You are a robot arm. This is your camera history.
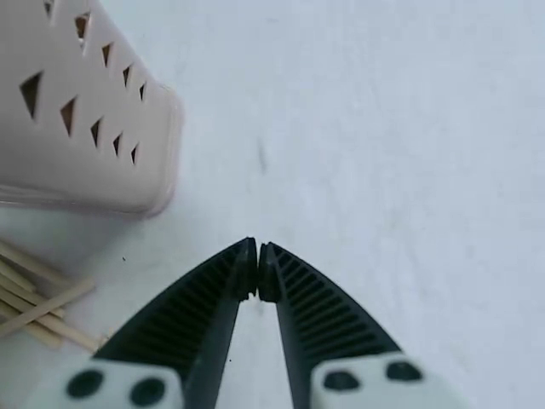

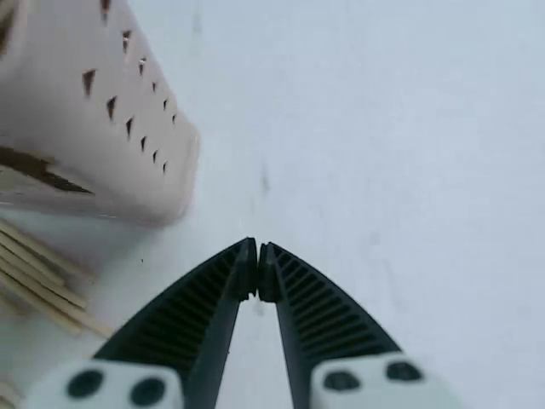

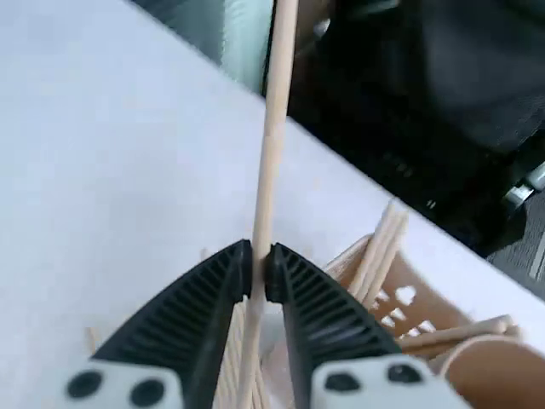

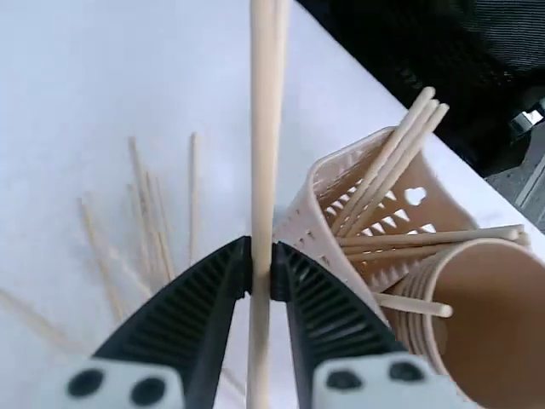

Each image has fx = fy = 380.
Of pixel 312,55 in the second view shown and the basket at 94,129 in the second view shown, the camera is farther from pixel 312,55 in the second view shown.
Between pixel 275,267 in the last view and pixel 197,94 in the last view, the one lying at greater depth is pixel 197,94 in the last view.
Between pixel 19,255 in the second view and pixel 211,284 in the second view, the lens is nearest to pixel 211,284 in the second view.
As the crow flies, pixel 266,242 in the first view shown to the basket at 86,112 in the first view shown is 11.1 centimeters.
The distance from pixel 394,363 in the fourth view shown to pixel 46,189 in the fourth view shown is 32.1 centimeters.
